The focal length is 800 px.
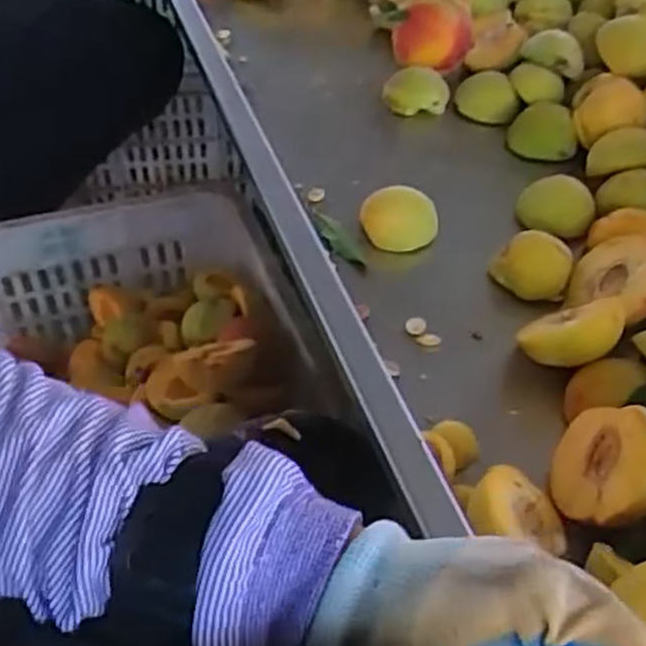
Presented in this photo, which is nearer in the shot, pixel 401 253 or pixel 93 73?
pixel 401 253

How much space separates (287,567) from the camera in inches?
10.19

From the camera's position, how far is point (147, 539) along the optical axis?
26.3 centimetres

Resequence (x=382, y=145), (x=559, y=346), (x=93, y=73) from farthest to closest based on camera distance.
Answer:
1. (x=93, y=73)
2. (x=382, y=145)
3. (x=559, y=346)

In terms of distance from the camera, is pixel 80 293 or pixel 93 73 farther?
pixel 93 73

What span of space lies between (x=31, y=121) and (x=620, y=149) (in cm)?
72.9

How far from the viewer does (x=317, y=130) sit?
27.30 inches

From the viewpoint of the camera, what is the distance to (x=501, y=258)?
1.765 ft

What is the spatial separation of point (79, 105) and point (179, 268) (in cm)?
30.1

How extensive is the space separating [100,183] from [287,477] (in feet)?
3.038

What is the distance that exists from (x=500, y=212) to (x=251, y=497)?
403mm

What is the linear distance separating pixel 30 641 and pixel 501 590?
257 millimetres

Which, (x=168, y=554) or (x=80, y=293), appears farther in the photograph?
(x=80, y=293)

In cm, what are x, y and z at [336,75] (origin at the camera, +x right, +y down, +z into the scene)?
(1.2, -22.6, 73.2)

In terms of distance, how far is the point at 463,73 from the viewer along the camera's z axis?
0.731 meters

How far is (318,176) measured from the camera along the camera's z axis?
0.658 m

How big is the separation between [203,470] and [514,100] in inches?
20.33

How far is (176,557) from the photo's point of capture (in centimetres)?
25.8

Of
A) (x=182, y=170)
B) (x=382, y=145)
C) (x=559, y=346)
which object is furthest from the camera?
(x=182, y=170)

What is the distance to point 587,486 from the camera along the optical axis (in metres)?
0.409

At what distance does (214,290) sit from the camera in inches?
29.42

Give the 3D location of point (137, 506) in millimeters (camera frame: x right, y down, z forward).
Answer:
(-63, 63, 272)

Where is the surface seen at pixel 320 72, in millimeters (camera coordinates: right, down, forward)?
(-2, -227, 727)
